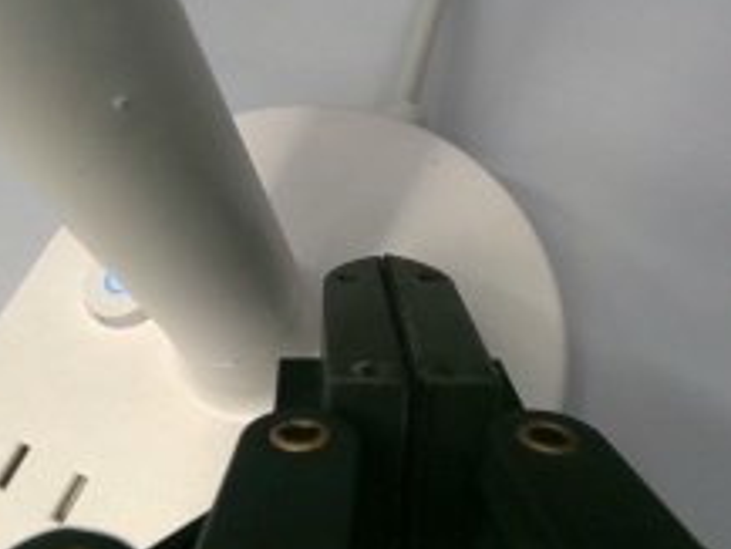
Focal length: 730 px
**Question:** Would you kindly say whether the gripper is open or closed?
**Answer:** The gripper is closed.

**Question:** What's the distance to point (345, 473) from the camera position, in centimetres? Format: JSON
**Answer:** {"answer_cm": 6.4}

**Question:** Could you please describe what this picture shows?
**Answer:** A black gripper is in front of a white device with a round base, a thick cylindrical post, a cord and a flat section with slots, all on a pale surface.

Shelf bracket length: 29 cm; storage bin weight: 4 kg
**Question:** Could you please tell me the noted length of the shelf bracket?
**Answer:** The shelf bracket's noted length is 29 cm.

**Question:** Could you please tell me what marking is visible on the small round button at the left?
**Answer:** A blue, glowing curved symbol

